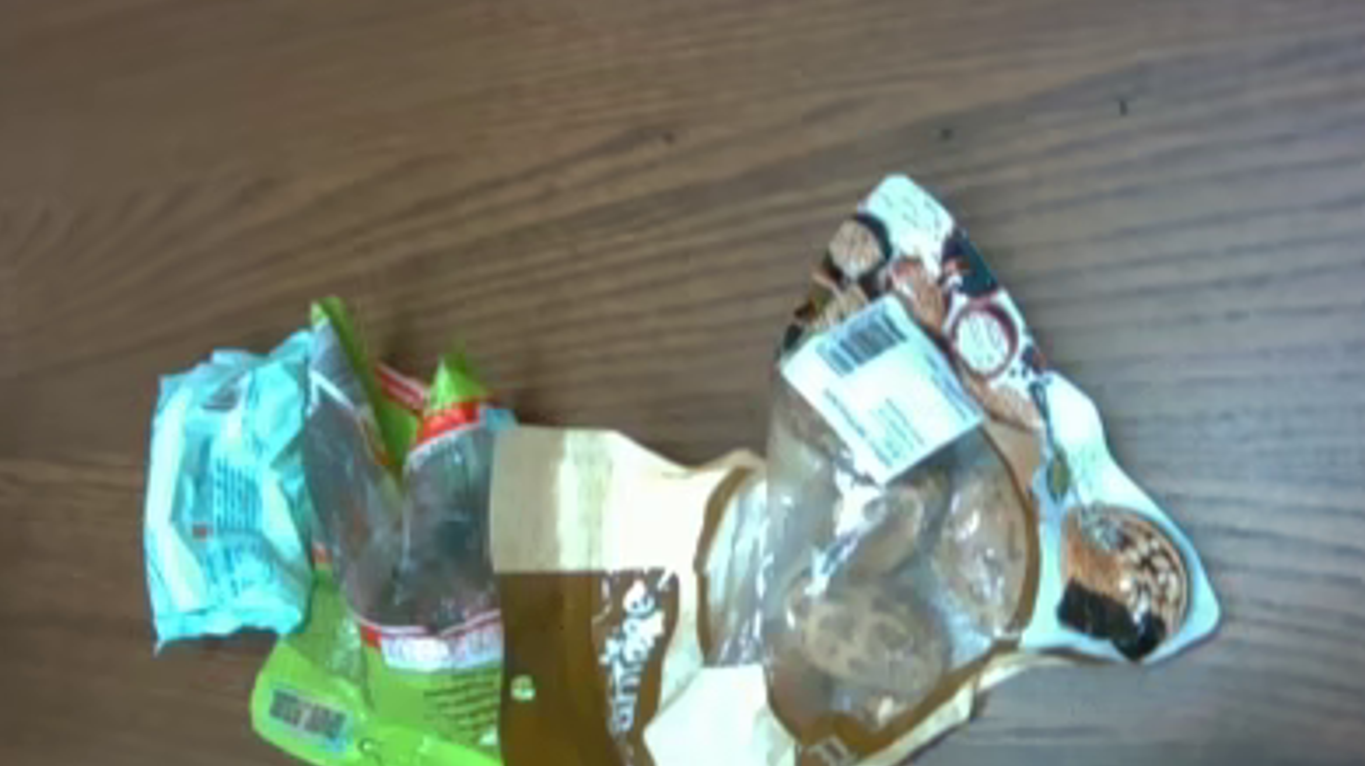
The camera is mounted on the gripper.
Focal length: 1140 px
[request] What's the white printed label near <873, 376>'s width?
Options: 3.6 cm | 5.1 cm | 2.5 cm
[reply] 3.6 cm
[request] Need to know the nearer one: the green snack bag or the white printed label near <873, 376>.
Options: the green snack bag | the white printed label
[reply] the white printed label
